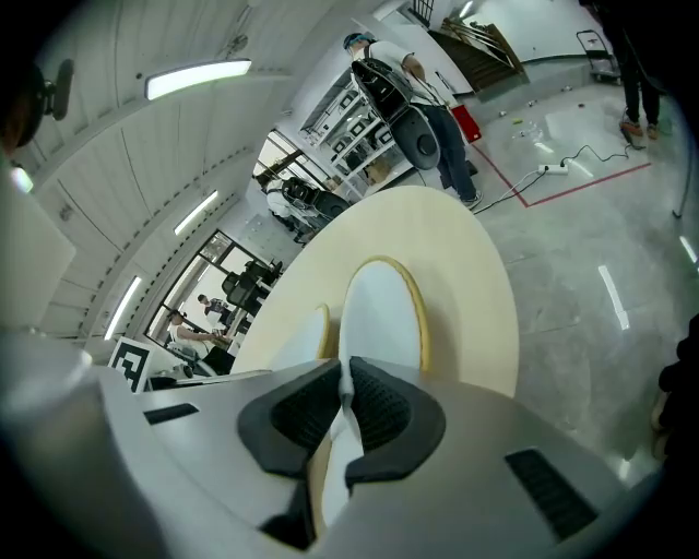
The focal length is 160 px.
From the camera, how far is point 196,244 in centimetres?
352.3

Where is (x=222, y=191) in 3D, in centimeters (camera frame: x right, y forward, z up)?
(-317.9, 344.5, 214.4)

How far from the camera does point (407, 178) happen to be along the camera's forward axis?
248.3 cm

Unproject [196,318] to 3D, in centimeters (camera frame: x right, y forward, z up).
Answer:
(-384.7, 334.0, -115.0)

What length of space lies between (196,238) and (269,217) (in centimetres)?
230.2

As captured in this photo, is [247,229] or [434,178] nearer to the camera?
[434,178]

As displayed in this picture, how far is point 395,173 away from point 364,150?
0.694 meters

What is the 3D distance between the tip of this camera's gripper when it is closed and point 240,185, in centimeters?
573.2

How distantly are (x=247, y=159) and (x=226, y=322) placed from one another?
12.398ft

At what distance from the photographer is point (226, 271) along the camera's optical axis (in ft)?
13.486

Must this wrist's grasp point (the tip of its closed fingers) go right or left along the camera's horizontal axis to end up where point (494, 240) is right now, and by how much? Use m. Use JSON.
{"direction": "right", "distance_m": 0.971}

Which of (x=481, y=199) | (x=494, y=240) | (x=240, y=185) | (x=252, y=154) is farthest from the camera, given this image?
(x=240, y=185)

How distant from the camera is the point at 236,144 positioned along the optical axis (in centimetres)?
257.8

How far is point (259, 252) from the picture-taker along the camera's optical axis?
4.328m

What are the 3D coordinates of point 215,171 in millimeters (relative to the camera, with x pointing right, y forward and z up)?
(-2636, 2535, 2091)

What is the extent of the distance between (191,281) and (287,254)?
283.0cm

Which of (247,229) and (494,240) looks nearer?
(494,240)

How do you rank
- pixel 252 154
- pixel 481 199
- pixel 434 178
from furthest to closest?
1. pixel 252 154
2. pixel 434 178
3. pixel 481 199

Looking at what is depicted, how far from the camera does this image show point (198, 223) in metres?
3.417

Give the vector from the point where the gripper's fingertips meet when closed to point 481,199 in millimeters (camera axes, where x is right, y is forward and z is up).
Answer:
(1149, 971, 680)

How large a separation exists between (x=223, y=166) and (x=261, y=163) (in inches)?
141.63

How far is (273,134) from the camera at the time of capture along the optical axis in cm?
601.0

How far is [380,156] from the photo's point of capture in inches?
101.76

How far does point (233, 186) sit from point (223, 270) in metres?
2.386

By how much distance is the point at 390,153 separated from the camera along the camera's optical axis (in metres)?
2.676
